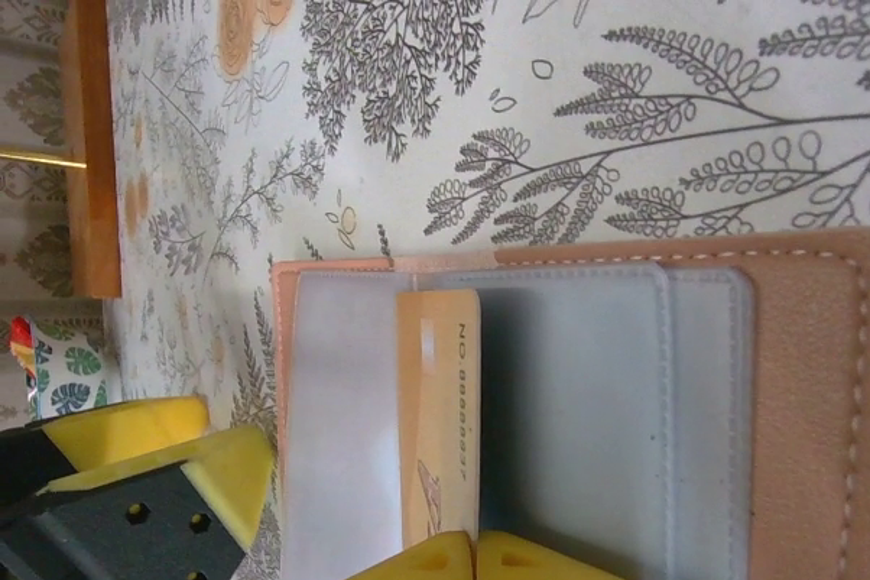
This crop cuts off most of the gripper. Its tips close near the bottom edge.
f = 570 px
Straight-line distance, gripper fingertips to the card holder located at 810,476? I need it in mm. 52
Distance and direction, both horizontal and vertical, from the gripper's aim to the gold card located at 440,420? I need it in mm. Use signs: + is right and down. -6, -20
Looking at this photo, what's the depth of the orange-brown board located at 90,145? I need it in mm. 399
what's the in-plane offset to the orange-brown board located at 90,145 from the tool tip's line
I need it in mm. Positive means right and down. -268, -33
